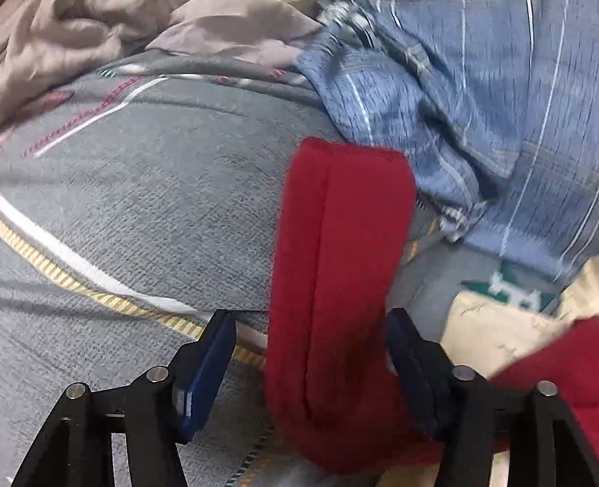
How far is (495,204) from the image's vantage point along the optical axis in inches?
10.14

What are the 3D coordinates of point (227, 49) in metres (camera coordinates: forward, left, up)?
(0.213, 0.061, 0.160)

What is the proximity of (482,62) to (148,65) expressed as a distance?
0.931ft

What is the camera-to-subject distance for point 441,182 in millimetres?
232

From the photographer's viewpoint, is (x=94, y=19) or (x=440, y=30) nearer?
(x=94, y=19)

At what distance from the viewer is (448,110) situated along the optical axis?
22.5cm

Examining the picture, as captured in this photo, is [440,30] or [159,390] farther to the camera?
[440,30]

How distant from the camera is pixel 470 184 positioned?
23.2 cm

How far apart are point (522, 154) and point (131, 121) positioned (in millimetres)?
322

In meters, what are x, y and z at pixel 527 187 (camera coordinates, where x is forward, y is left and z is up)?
(0.231, -0.219, 0.052)

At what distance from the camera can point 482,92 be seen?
0.213m

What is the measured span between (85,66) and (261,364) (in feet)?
0.850

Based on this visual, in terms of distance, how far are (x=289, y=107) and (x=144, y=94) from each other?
10.9 centimetres

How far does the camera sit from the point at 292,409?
0.375 ft

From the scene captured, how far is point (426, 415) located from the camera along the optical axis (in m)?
0.067

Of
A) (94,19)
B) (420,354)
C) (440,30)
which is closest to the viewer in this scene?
(420,354)

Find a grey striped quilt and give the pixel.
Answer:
(85, 235)

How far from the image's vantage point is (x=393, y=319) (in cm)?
10.4
